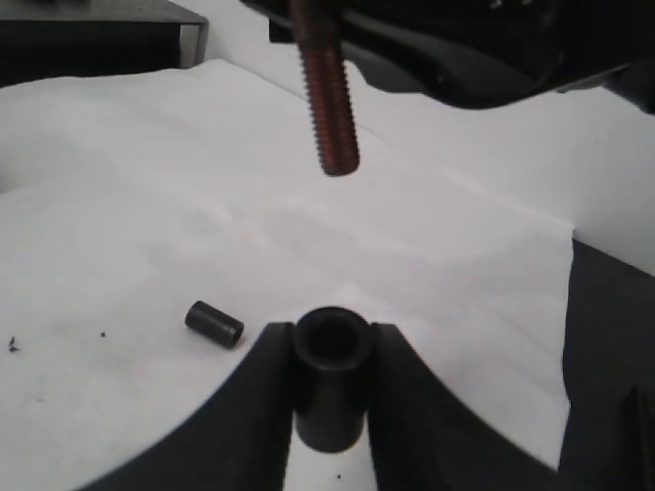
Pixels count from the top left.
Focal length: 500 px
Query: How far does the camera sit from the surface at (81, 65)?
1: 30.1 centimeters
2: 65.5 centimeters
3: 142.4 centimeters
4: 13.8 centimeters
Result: 2
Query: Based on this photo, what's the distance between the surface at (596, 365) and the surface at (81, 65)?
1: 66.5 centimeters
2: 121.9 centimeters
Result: 1
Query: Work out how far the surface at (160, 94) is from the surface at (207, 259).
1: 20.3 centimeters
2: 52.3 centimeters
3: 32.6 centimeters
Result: 3
